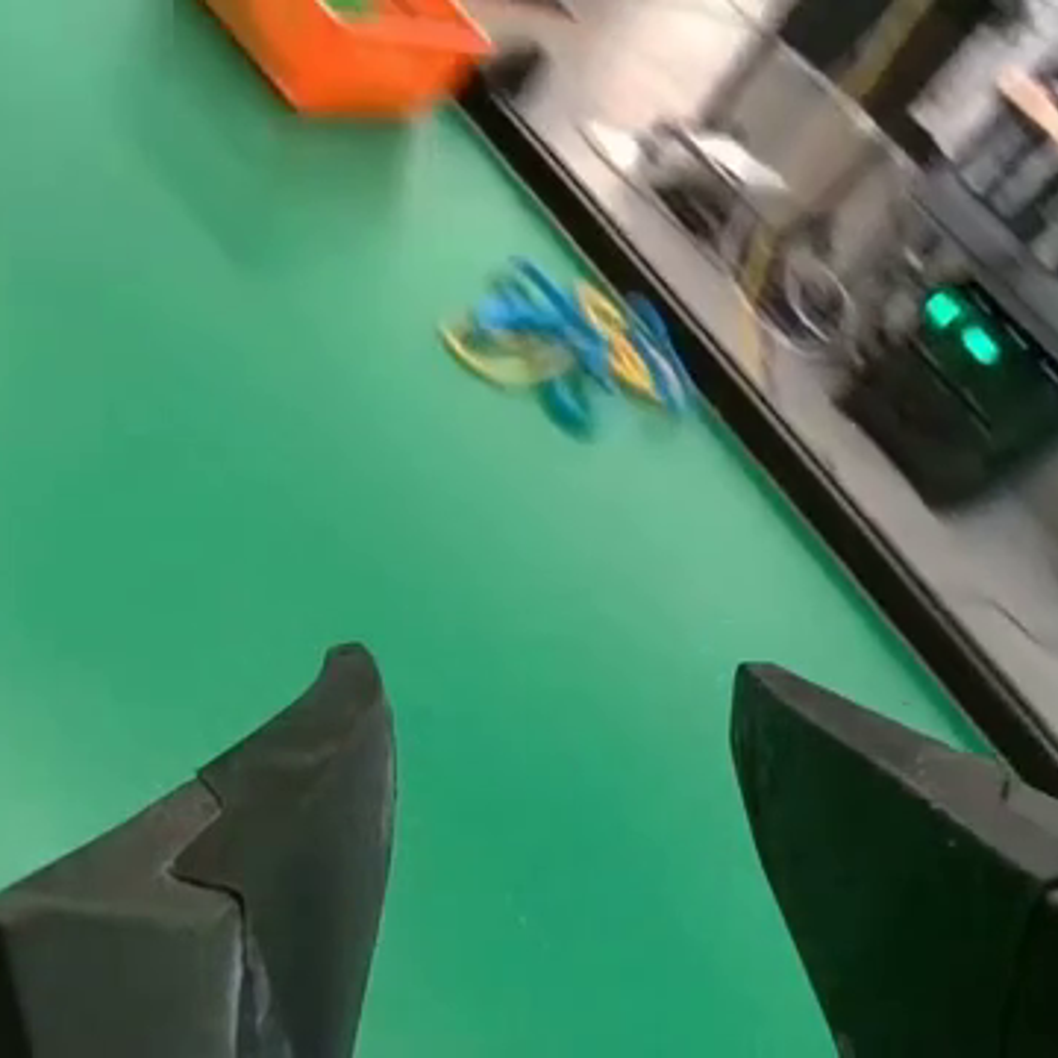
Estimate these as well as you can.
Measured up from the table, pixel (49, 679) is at 0.0 cm.
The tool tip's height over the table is 15.3 cm.
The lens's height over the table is 23.0 cm.
